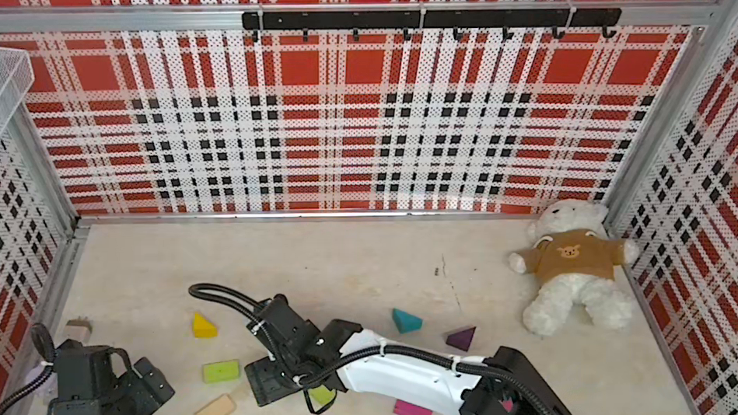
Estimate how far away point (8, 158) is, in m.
1.061
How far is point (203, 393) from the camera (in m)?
0.984
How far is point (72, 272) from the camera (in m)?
1.165
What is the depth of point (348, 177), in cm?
123.7
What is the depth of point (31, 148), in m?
1.090
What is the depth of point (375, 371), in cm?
63.1
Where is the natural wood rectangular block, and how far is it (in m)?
(216, 410), 0.947 m
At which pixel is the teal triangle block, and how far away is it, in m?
(407, 322), 1.047 m
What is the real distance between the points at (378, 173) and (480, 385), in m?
0.741
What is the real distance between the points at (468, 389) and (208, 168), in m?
0.820
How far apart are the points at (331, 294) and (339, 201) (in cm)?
27.1
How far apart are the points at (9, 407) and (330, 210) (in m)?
0.821
